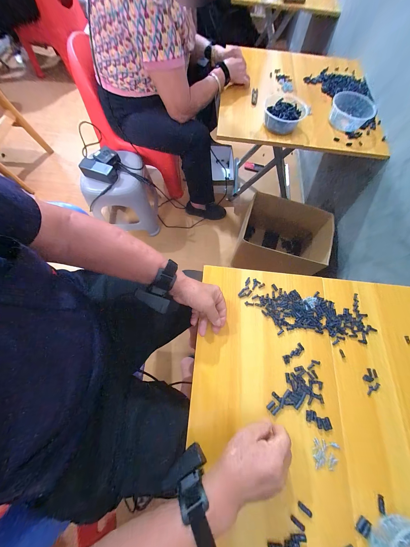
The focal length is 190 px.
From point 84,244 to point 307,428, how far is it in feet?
1.679

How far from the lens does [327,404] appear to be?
0.373 m

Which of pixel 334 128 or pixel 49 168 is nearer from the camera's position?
pixel 334 128

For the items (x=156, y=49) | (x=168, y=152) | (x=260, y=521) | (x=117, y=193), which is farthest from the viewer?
(x=168, y=152)

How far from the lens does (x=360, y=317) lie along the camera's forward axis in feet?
1.434

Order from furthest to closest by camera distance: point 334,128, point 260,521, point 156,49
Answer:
point 334,128
point 156,49
point 260,521

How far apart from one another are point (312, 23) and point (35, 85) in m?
2.260

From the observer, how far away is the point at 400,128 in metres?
0.624

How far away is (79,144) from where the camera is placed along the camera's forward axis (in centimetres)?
151.7

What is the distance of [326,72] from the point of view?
793 millimetres

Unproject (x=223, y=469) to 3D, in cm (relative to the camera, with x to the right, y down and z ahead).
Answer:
(2.7, 27.7, 26.8)

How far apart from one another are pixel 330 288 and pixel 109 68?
3.478ft

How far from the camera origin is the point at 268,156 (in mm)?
1342

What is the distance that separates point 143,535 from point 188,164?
3.941 feet

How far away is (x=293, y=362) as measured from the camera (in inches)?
15.64

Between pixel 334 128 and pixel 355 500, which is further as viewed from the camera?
pixel 334 128

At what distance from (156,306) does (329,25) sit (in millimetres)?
2169

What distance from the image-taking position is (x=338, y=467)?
0.341 metres

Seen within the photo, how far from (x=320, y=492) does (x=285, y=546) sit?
0.308 ft

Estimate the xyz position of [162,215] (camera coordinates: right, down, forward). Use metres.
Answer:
(-0.261, -0.356, 1.159)

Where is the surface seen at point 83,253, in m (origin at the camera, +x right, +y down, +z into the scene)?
(-0.190, -0.031, 0.296)

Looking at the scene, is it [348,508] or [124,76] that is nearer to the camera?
[348,508]

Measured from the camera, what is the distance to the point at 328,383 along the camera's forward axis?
386mm
